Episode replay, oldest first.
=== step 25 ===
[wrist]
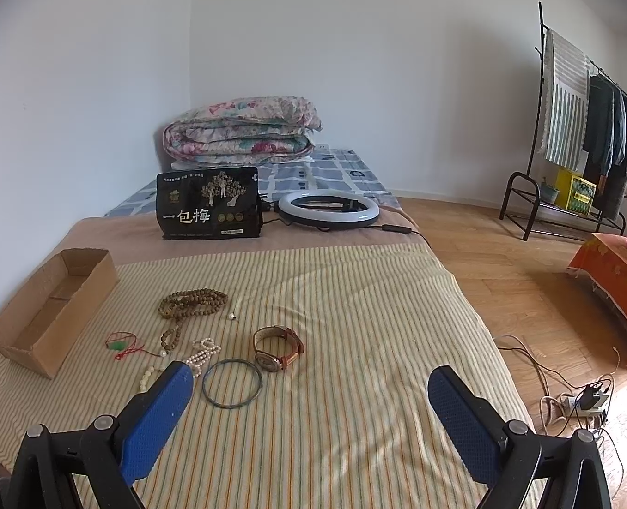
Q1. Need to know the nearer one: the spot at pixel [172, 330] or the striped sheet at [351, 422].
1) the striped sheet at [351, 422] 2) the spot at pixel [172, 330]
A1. 1

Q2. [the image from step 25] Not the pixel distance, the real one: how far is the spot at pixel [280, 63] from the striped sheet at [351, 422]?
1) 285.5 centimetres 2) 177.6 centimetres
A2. 2

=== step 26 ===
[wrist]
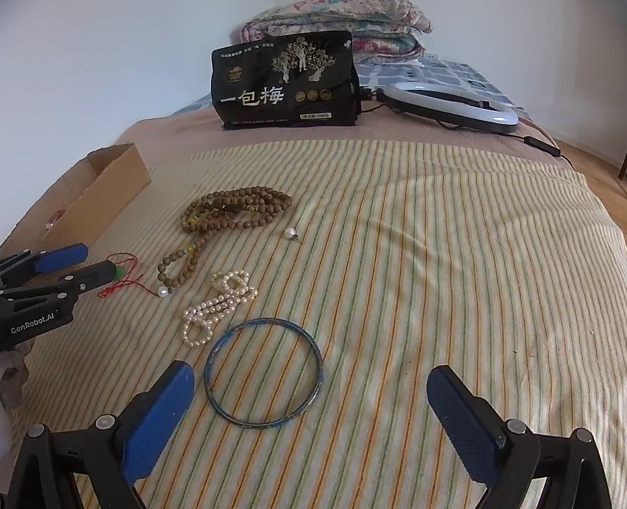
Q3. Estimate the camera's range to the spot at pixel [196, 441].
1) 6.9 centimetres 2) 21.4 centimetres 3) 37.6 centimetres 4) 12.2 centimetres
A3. 4

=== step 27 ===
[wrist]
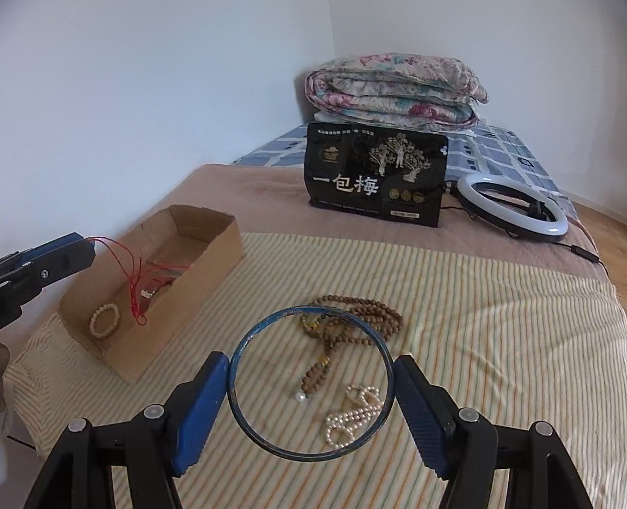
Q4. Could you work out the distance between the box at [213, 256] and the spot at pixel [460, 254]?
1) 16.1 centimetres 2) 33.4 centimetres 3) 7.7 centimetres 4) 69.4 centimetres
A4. 2

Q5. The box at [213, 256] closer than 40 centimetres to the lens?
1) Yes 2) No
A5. 1

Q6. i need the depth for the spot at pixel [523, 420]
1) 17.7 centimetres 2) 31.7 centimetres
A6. 1

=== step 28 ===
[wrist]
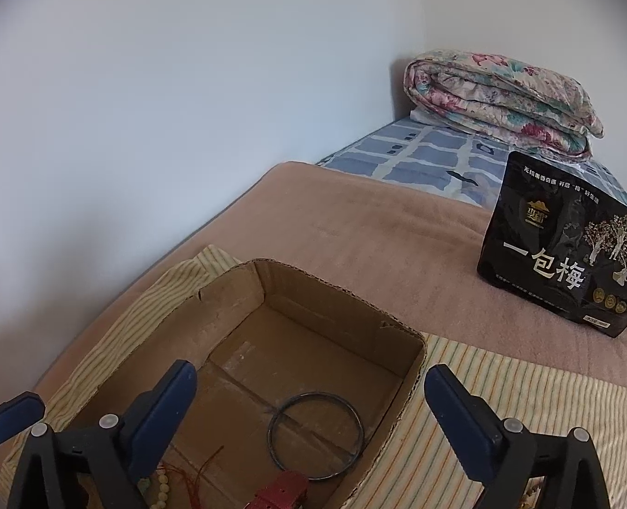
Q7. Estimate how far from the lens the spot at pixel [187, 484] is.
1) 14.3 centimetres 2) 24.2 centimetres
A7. 1

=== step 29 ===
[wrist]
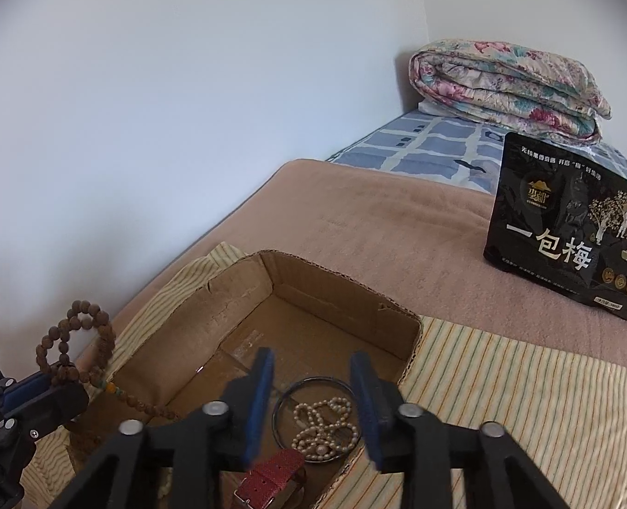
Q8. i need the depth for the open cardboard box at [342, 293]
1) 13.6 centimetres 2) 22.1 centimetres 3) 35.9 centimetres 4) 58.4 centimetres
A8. 2

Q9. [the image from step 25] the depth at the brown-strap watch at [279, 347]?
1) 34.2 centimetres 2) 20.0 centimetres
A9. 1

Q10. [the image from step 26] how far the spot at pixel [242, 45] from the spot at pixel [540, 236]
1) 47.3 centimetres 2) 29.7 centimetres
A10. 1

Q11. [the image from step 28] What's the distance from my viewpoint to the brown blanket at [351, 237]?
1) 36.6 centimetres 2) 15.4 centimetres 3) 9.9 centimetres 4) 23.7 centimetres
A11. 1

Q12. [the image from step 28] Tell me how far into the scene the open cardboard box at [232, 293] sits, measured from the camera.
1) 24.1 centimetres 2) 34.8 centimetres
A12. 1

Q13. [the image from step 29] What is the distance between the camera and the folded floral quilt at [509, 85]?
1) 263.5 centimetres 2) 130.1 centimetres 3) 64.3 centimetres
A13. 3

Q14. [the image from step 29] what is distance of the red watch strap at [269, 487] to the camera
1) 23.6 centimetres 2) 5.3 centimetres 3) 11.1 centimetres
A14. 3

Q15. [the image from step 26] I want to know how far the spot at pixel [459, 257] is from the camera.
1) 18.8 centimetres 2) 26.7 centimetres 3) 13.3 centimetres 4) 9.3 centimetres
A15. 1

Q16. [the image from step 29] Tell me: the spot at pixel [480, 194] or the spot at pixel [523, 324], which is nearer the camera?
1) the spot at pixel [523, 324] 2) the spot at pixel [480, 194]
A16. 1

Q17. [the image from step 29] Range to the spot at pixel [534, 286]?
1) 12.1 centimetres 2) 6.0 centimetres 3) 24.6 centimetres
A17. 3

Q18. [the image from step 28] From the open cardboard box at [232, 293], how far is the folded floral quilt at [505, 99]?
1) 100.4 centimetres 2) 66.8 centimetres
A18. 1

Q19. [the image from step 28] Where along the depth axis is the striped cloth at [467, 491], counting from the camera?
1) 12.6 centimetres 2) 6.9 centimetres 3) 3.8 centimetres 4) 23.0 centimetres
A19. 1

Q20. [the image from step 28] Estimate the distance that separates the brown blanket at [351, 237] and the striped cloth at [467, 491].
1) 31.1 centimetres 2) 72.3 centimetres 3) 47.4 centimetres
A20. 1

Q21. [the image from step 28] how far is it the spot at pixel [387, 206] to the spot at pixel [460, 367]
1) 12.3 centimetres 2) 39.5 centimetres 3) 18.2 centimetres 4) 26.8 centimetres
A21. 4

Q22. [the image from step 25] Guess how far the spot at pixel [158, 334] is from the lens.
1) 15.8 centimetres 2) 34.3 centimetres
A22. 2

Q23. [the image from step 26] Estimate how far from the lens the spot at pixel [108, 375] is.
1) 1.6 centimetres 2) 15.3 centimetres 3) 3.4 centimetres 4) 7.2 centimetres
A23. 2

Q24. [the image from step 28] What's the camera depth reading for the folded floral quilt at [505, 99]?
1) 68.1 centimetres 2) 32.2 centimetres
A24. 1

